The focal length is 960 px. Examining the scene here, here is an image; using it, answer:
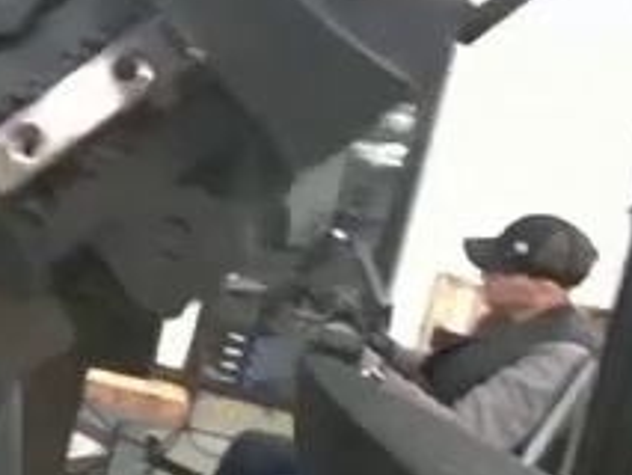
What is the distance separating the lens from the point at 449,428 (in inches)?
3.61

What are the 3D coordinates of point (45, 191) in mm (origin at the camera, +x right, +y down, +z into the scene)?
(-44, -8, 153)

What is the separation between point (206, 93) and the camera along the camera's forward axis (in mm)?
161

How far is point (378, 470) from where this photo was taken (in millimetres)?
87

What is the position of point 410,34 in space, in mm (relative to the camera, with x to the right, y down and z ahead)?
(13, -30, 149)

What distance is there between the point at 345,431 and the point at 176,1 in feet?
0.28

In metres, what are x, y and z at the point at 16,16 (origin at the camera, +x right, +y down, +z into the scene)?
(-0.051, -0.038, 0.158)

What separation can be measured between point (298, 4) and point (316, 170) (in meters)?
0.03

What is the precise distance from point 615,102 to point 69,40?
4343 millimetres

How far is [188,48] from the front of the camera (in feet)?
0.51

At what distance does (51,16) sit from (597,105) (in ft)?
14.19

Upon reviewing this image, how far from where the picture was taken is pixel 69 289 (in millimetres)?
158

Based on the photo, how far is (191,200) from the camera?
16.3 centimetres

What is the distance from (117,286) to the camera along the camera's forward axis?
0.534ft

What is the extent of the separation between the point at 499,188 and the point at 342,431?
4.29m

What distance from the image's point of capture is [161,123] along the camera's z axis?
15.9 cm

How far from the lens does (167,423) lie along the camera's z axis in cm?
188.9
